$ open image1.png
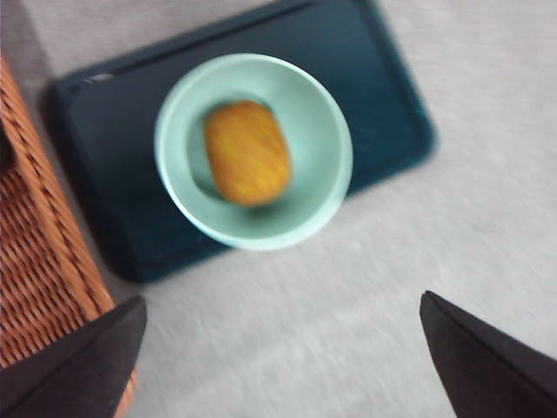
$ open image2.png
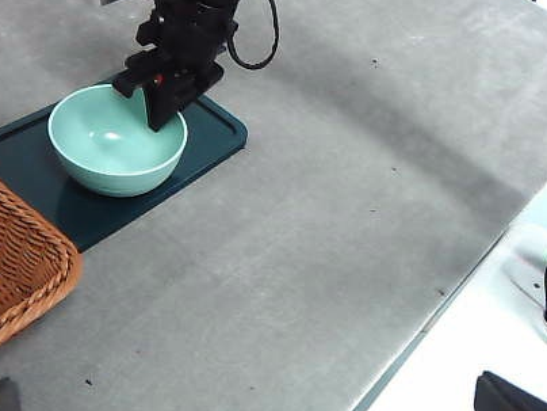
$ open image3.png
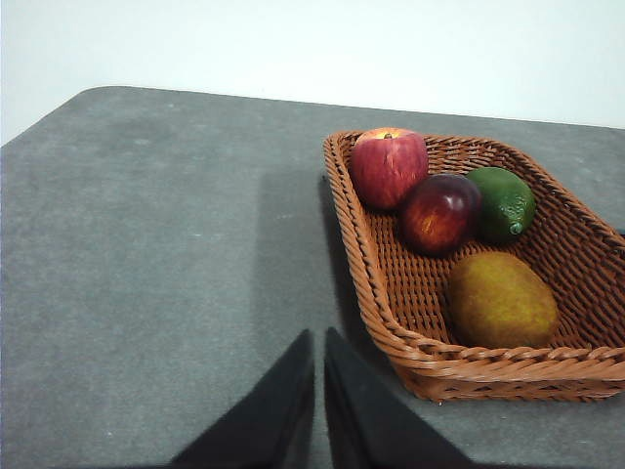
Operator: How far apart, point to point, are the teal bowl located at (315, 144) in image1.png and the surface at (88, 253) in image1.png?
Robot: 6.4 in
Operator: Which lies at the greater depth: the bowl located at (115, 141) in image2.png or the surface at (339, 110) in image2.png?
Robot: the surface at (339, 110) in image2.png
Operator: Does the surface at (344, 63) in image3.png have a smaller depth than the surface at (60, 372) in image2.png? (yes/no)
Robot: no
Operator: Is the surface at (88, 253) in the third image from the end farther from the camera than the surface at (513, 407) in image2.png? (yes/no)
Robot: yes
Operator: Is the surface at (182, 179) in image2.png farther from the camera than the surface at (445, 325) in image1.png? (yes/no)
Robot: yes
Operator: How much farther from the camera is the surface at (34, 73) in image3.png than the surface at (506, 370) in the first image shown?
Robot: 22.3 in
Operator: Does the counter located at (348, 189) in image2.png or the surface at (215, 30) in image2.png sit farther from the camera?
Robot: the counter located at (348, 189) in image2.png
